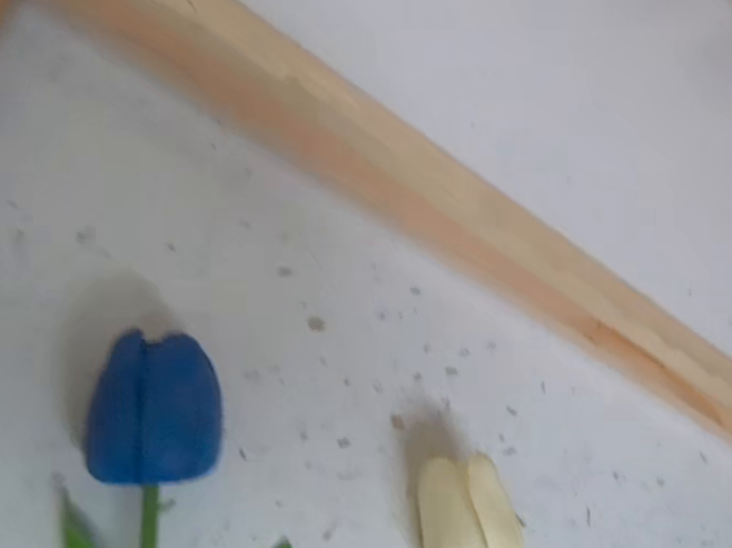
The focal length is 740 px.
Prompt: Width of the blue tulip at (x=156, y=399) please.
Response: About 3.4 cm

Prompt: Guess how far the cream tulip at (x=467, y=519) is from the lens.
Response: About 24.4 cm

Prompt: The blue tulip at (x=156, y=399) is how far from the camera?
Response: About 19.6 cm

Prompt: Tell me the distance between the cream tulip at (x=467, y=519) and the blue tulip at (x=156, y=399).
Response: About 10.8 cm

